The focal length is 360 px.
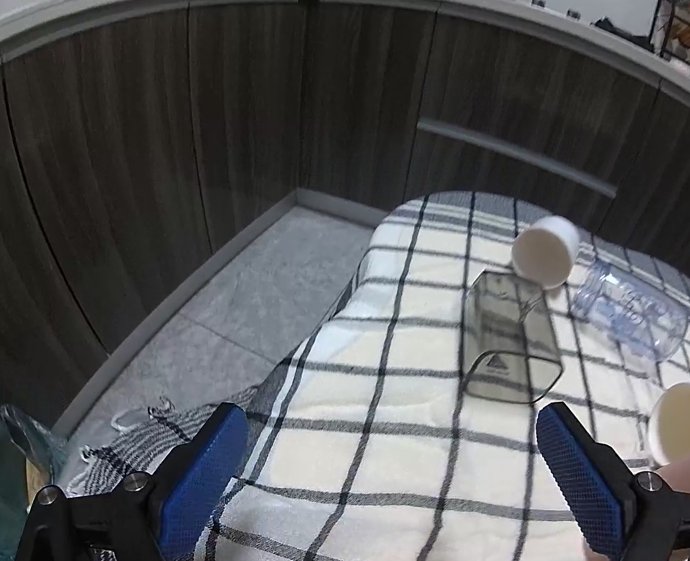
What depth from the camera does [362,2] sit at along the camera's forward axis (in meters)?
0.77

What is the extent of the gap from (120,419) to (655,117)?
1.09 metres

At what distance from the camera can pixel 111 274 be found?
64.7 cm

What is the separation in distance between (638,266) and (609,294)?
0.21 meters

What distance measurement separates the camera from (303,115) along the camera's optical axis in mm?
1081

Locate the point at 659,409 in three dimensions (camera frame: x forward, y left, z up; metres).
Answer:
(0.208, -0.266, -0.108)

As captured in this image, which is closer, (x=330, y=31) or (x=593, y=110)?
(x=593, y=110)

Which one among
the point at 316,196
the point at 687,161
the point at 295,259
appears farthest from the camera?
the point at 316,196

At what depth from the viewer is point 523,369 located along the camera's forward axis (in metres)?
0.27

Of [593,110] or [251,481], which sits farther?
[593,110]

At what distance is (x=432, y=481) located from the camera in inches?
7.76

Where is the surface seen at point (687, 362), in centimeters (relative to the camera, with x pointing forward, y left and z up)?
(26.7, -38.7, -8.8)

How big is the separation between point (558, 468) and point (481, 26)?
0.95 meters

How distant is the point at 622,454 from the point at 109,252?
841mm

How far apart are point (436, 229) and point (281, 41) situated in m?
0.78

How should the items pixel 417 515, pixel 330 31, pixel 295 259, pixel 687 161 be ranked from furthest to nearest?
pixel 295 259 > pixel 330 31 > pixel 687 161 > pixel 417 515

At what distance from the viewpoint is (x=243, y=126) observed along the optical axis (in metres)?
0.87

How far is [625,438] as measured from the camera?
21.1cm

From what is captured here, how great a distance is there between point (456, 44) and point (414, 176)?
0.42m

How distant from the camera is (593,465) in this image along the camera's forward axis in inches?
2.49

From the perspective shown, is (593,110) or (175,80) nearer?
(175,80)

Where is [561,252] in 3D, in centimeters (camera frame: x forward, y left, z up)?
(30.8, -20.9, 3.0)

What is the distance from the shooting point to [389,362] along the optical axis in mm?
268
